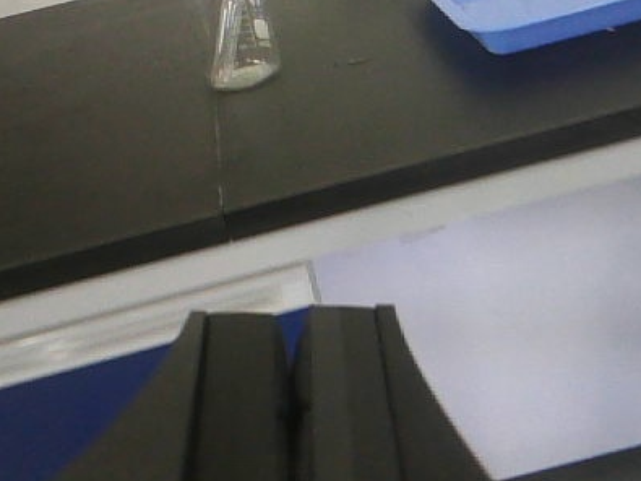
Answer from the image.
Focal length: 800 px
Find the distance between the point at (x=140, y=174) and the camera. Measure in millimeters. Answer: 595
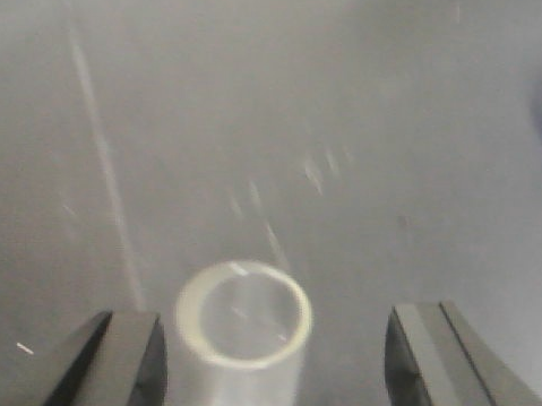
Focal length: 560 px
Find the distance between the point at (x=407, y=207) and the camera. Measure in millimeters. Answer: 248
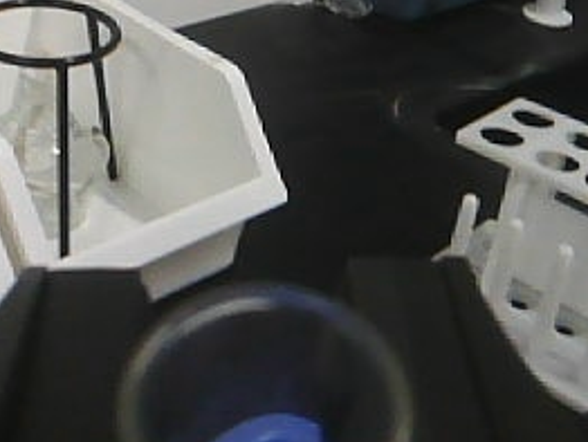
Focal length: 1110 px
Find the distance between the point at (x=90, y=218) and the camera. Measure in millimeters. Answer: 654
